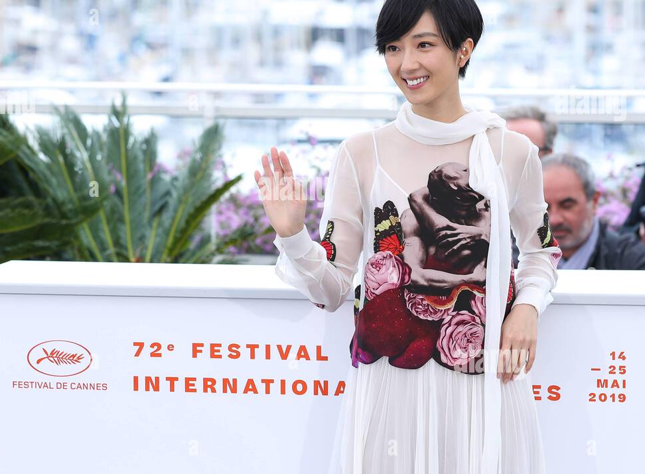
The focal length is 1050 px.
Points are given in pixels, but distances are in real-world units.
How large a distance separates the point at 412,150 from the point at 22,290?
114 cm

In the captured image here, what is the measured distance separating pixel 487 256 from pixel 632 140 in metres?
4.66

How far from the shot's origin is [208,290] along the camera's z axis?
2.68 meters

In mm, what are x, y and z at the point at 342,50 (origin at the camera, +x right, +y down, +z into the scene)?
(372, -3559, 19855)

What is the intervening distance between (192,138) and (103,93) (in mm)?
1581

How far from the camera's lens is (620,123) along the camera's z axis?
652cm

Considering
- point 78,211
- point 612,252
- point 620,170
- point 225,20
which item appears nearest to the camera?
point 612,252

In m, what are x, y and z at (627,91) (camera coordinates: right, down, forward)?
(1.84, -0.88, 6.36)

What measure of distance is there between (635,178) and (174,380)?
4.25 m

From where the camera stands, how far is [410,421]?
2.23 m

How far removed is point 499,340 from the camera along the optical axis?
2.24 m

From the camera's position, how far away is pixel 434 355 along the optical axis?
7.30 ft

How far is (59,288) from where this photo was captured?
2.71 metres

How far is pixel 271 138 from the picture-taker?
6.31 m

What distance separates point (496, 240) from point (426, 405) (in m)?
0.38

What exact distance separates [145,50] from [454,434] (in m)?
20.5

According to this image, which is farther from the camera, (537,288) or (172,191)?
(172,191)

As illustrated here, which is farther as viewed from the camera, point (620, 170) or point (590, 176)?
point (620, 170)

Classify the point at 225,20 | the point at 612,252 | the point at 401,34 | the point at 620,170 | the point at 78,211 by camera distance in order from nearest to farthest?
1. the point at 401,34
2. the point at 612,252
3. the point at 78,211
4. the point at 620,170
5. the point at 225,20

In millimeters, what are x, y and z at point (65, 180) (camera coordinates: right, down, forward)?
(-1316, -289, 5318)

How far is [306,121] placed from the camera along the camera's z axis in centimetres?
627

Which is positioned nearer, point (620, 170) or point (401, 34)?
point (401, 34)

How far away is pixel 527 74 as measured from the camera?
19.6 metres
